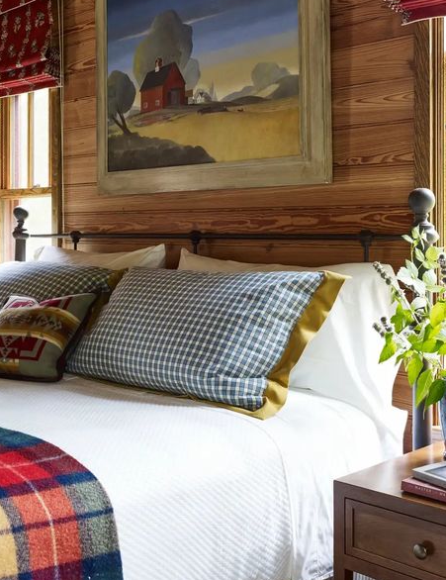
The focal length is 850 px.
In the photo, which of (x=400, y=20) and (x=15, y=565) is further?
(x=400, y=20)

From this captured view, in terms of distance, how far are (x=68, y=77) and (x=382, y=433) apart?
218cm

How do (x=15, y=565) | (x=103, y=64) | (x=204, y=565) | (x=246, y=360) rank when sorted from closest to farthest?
(x=15, y=565) < (x=204, y=565) < (x=246, y=360) < (x=103, y=64)

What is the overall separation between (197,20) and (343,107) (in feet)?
2.36

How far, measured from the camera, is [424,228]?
228cm

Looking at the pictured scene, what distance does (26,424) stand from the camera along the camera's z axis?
1893mm

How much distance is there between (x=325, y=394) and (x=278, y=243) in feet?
2.25

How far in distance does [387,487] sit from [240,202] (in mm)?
1352

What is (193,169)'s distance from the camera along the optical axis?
3.01 metres

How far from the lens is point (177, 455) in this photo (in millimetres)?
1733

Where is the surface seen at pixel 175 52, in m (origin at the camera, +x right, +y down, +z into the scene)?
(-0.17, -0.87, 3.05)

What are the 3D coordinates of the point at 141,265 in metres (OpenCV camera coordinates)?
(-0.28, -0.09, 2.98)

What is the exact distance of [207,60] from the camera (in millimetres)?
2931

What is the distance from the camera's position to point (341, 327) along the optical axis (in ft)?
7.53

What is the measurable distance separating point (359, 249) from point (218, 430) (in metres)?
0.90

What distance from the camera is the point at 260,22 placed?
2.74 meters

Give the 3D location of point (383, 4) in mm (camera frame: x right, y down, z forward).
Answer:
(473, -840, 2445)

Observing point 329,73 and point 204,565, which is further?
point 329,73

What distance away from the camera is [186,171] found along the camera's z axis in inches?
120

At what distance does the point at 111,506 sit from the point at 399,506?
22.4 inches

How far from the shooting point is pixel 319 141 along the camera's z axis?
261cm

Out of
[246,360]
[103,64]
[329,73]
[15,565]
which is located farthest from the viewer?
[103,64]

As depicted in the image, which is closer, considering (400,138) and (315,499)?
(315,499)
